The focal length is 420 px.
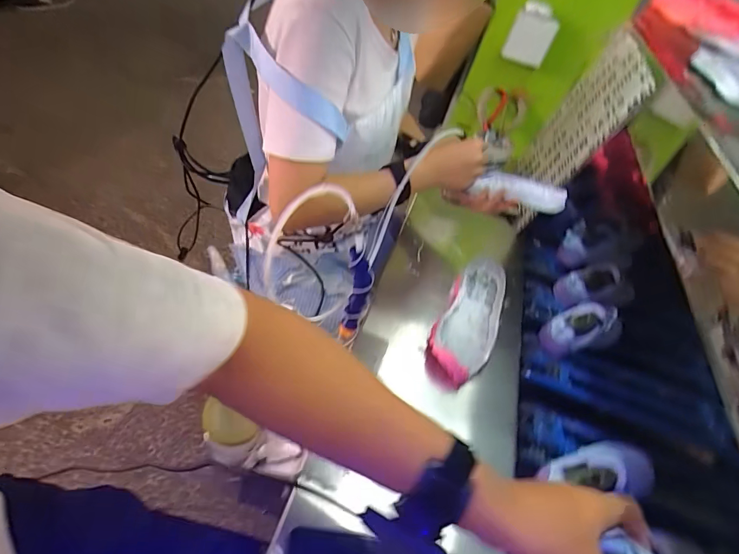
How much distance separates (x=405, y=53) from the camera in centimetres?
66.2

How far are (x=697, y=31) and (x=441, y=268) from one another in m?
0.912

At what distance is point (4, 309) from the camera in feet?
0.525

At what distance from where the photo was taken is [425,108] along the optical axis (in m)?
1.260

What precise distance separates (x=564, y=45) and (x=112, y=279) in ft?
3.571

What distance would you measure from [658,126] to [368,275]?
95.0 cm

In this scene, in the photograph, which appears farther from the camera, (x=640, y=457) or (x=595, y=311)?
(x=595, y=311)

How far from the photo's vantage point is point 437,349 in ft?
1.977

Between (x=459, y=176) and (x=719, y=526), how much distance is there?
1.887ft

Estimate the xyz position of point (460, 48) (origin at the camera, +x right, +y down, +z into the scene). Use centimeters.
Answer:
(21.6, -55.3, 102.7)

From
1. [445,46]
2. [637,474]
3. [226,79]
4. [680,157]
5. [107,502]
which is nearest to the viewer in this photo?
[107,502]

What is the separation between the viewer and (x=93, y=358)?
0.203 metres

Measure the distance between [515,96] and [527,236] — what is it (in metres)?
0.377

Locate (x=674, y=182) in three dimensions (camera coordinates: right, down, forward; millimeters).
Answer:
(786, -248, 1149)

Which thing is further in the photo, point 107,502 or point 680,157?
point 680,157

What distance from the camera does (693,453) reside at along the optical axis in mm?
656

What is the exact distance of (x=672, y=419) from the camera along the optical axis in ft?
2.301

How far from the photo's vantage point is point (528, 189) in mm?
736

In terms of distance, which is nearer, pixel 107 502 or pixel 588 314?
pixel 107 502

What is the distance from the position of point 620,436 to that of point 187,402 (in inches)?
43.30

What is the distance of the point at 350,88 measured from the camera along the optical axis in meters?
0.564

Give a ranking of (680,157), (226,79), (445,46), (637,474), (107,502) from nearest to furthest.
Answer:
1. (107,502)
2. (637,474)
3. (226,79)
4. (445,46)
5. (680,157)

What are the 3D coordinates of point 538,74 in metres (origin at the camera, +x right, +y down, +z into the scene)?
(0.399, -0.484, 1.031)
